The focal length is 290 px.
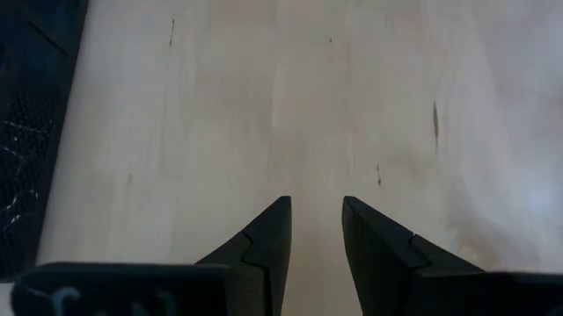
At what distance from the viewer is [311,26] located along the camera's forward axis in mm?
190

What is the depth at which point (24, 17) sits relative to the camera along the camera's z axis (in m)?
0.14

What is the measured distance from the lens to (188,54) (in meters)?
0.18

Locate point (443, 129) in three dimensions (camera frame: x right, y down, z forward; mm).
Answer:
(95, -19, 169)

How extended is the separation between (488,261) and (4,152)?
0.801 ft

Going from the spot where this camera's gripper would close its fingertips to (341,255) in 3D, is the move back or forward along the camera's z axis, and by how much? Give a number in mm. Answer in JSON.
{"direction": "forward", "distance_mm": 34}

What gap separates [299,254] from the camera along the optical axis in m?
0.14

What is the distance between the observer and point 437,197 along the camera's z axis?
155mm

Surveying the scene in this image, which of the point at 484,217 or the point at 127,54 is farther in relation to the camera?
the point at 127,54

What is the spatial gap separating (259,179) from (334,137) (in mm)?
50

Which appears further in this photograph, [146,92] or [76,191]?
[146,92]

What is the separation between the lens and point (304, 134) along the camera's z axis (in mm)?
164

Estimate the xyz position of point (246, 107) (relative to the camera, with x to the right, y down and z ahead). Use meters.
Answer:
(-0.022, -0.032, 0.168)

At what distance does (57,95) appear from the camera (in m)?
0.15

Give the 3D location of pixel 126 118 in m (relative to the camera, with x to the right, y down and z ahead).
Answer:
(-0.091, -0.024, 0.163)

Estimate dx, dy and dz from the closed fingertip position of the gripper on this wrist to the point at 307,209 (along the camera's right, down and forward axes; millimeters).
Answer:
(2, 6, 41)

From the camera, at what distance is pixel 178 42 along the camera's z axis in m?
0.18

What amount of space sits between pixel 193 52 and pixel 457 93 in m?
0.17

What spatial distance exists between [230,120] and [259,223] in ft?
0.32

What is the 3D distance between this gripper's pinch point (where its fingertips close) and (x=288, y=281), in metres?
0.05

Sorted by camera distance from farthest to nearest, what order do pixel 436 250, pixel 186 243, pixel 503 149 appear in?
pixel 503 149 > pixel 186 243 > pixel 436 250

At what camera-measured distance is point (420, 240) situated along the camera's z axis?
6.9cm

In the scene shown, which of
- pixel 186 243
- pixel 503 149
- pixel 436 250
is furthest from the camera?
pixel 503 149

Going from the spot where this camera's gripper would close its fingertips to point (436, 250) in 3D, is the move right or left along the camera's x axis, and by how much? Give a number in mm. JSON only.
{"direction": "right", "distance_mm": 25}

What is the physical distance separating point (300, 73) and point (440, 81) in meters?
0.09

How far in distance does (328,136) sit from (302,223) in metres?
0.05
